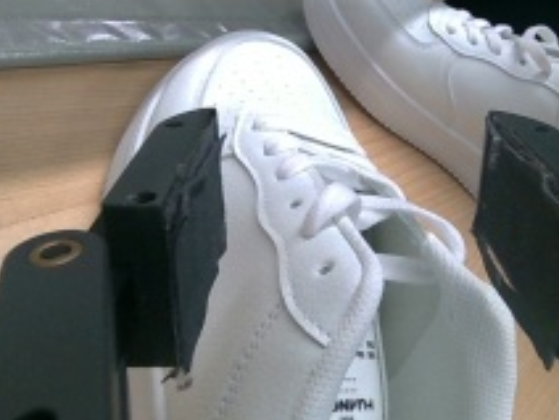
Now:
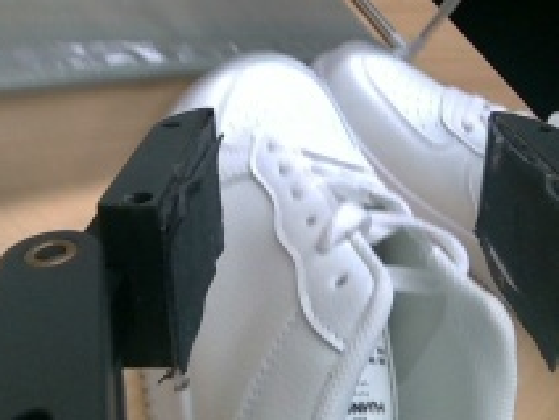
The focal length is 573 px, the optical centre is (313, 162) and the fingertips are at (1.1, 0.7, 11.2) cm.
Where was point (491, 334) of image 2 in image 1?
[489, 327]
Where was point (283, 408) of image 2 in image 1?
[261, 407]
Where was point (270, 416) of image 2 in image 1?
[246, 415]
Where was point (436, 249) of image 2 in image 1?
[431, 236]
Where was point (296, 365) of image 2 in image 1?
[276, 361]
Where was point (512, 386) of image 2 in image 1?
[511, 383]
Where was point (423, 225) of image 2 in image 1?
[417, 210]
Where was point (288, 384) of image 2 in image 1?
[267, 381]
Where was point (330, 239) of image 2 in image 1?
[316, 224]
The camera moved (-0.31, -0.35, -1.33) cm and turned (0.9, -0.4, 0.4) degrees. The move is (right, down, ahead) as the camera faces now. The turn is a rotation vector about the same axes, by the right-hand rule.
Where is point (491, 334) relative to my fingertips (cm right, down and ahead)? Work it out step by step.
In image 1: (489, 327)
Lens distortion: small
With the camera's turn undone = (489, 327) rotated by (-0.9, 0.4, -0.4) degrees = (495, 336)
Shift in x = 495 − 491 = 4 px, too small to triangulate
Depth by eye ≈ 17.5 cm
Right of the camera = (x − centre x) × depth ÷ focal length = (491 − 313) × 17.5 ÷ 573 = 5.4 cm
Down from the camera = (y − centre y) × depth ÷ focal length = (334 − 162) × 17.5 ÷ 573 = 5.3 cm
Offset = (right, down, depth) − fingertips = (5.4, 5.3, 17.5) − (1.1, 0.7, 11.2) = (4.3, 4.6, 6.3) cm
Between the fingers? no
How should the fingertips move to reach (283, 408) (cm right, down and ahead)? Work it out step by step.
In image 1: (261, 407)
Lens distortion: small
With the camera's turn undone = (261, 407) rotated by (-0.9, 0.4, -0.4) degrees = (266, 418)
Shift in x = 266 − 283 = -17 px
Pixels from centre = 266 − 313 = -47 px
Depth = (focal length × move right − pixels from centre × move ahead) ÷ shift = (573 × (-0.31) − (-47) × (-1.33)) ÷ (-17) = (-177.63 − 62.51) ÷ (-17) = -240.14 ÷ (-17) = 14.1 cm
Right of the camera = (x − centre x) × depth ÷ focal length = (283 − 313) × 14.1 ÷ 573 = -0.7 cm
Down from the camera = (y − centre y) × depth ÷ focal length = (408 − 162) × 14.1 ÷ 573 = 6.1 cm
Offset = (right, down, depth) − fingertips = (-0.7, 6.1, 14.1) − (1.1, 0.7, 11.2) = (-1.8, 5.4, 2.9) cm
Between the fingers? no
